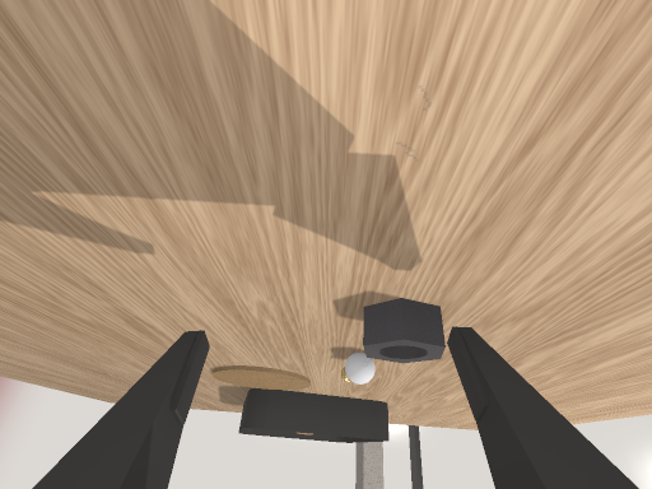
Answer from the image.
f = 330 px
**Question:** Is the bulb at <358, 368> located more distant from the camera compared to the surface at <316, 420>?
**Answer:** No

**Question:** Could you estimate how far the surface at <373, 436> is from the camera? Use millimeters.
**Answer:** 422 mm

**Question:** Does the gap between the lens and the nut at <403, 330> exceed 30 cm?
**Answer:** No

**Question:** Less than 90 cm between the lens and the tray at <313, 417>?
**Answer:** Yes

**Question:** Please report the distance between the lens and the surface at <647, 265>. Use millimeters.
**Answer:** 122 mm

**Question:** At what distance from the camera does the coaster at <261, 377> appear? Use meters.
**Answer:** 0.339 m

